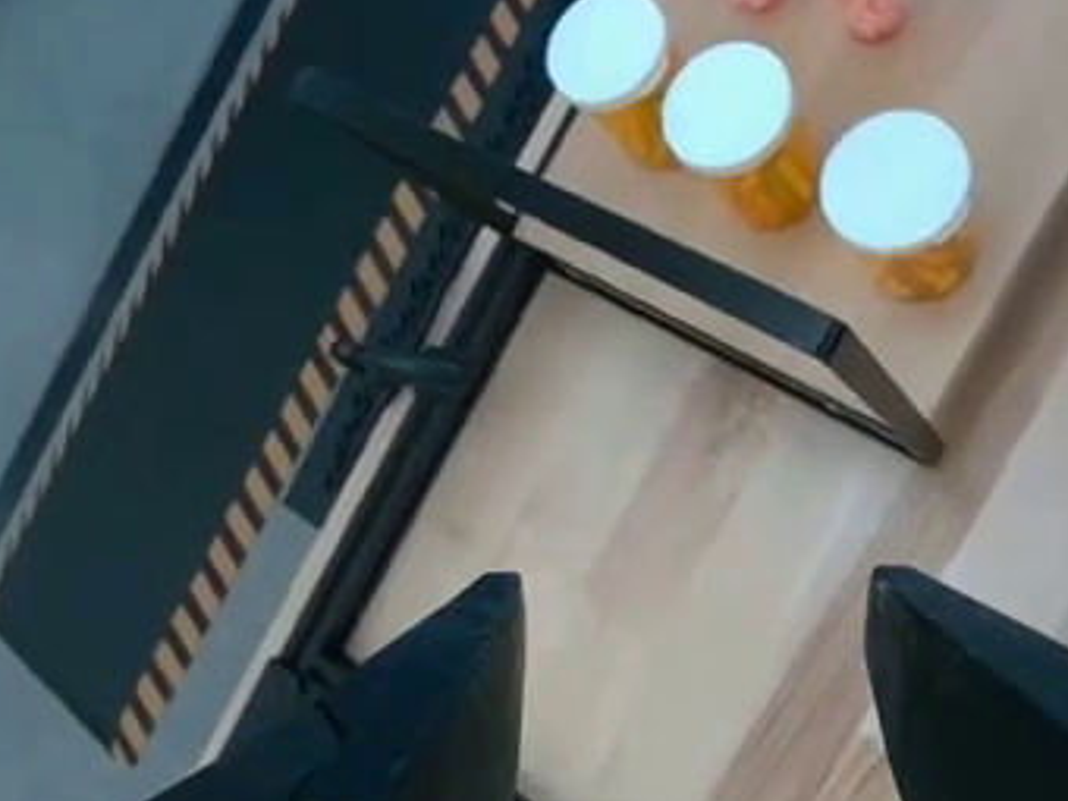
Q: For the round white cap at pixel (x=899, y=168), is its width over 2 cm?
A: Yes.
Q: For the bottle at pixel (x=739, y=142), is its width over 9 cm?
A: No.
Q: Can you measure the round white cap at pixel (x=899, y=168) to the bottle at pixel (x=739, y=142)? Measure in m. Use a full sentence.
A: The 3D distance between the round white cap at pixel (x=899, y=168) and the bottle at pixel (x=739, y=142) comes to 0.05 m.
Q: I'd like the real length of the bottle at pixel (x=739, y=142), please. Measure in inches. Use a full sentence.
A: The physical length of the bottle at pixel (x=739, y=142) comes to roughly 3 in.
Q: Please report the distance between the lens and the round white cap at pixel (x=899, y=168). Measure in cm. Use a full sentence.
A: The camera is separated from the round white cap at pixel (x=899, y=168) by 31 cm.
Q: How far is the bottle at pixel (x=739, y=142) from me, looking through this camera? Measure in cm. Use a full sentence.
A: In camera coordinates, the bottle at pixel (x=739, y=142) has a depth of 34 cm.
